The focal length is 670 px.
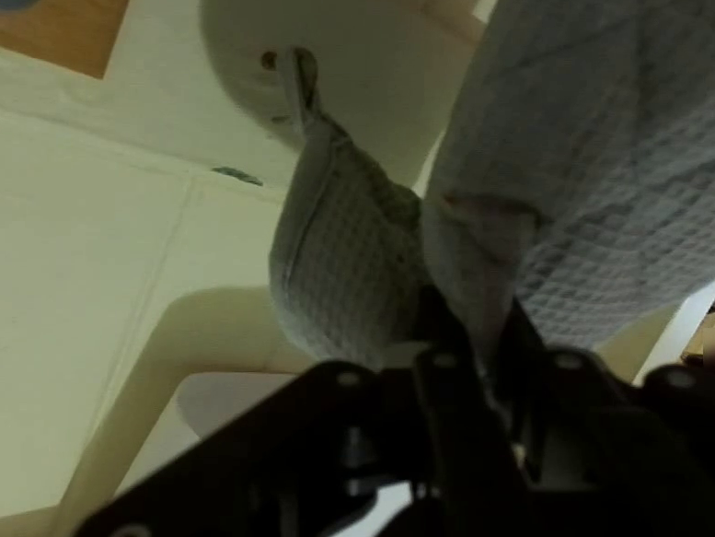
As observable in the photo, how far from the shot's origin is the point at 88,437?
318 mm

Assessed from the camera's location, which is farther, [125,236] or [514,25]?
[125,236]

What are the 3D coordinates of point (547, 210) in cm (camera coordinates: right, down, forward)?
(4.3, -1.3, 15.5)

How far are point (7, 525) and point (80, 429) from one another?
6.0 centimetres

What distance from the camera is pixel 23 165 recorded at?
0.233 metres

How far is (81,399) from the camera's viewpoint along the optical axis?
0.304 m

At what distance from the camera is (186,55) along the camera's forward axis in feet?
0.773

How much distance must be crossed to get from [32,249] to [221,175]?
0.078 meters

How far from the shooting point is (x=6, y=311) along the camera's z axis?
10.29 inches

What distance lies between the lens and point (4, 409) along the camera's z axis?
0.284m

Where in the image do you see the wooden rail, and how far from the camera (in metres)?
(69, 28), 0.191 metres

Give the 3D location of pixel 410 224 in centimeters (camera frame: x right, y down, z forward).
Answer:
(1.3, -1.1, 17.2)

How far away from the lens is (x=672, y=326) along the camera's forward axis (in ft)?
1.697

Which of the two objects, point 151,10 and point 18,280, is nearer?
point 151,10

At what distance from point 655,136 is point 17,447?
0.934 ft

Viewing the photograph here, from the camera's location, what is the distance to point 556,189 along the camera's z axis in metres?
0.152

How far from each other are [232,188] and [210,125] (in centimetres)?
3.4

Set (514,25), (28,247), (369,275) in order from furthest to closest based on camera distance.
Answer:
(28,247), (369,275), (514,25)
